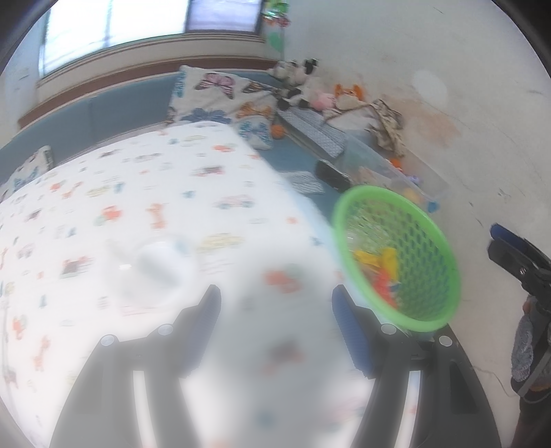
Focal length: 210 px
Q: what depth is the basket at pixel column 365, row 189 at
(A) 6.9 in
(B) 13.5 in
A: (B)
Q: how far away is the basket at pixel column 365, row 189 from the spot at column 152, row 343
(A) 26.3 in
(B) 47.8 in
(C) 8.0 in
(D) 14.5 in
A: (D)
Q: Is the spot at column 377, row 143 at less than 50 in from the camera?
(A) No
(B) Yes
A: (B)
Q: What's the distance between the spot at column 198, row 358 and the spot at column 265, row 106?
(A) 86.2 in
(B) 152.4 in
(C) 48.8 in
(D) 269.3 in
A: (C)
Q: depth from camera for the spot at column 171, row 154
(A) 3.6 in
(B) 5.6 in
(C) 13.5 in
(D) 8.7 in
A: (C)
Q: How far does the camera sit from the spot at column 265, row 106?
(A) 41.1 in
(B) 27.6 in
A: (A)
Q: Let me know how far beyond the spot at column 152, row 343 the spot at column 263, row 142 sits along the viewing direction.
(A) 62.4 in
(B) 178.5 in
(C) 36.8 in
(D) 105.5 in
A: (C)
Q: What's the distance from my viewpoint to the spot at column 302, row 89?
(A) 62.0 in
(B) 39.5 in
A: (B)
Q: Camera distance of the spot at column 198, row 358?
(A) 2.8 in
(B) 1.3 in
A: (A)
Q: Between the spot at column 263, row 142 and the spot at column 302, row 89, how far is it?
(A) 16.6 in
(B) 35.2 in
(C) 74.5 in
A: (A)
